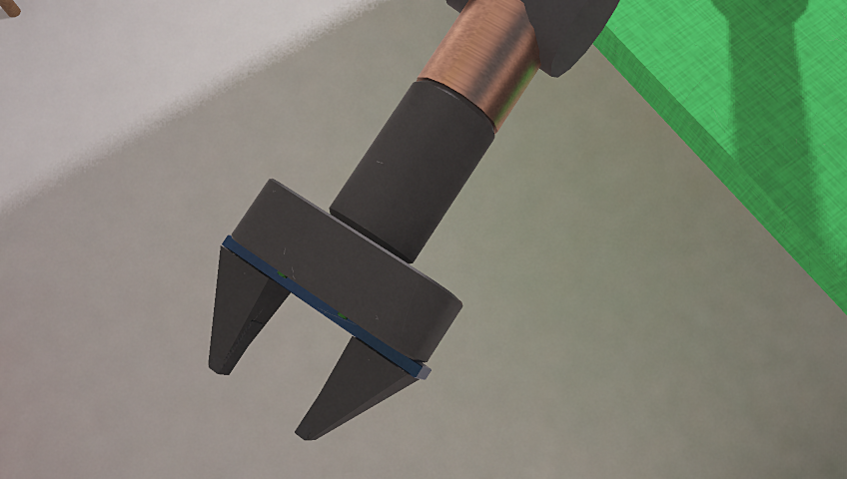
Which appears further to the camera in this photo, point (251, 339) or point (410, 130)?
point (251, 339)

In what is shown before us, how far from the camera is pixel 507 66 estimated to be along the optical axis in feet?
1.081

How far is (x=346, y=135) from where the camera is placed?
4.804ft

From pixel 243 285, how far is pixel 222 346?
30 millimetres

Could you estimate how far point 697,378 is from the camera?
1287 millimetres

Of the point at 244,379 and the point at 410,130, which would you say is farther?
the point at 244,379

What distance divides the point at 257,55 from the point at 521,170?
0.599m

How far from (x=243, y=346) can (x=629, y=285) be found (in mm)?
1106

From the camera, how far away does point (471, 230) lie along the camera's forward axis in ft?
4.560

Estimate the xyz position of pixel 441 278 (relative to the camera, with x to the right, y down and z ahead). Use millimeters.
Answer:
(34, 72, 1356)

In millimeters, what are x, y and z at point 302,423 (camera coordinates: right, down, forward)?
(-53, 80, 322)

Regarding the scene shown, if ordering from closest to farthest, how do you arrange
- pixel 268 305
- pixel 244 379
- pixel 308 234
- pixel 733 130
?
1. pixel 308 234
2. pixel 268 305
3. pixel 733 130
4. pixel 244 379

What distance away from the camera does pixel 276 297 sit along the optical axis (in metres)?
0.348

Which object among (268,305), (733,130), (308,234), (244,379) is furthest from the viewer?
(244,379)

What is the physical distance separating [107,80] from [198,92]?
19.2 cm

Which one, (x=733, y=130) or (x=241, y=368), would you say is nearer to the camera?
(x=733, y=130)

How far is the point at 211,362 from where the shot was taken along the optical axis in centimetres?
33.8

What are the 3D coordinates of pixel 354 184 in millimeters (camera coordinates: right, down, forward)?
(-31, -25, 329)

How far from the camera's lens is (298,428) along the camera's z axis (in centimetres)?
32.2

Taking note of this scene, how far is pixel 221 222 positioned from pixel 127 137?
0.274 m

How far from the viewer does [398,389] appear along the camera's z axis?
330mm

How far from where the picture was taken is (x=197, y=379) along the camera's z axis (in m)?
1.292

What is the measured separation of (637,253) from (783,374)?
1.057 ft
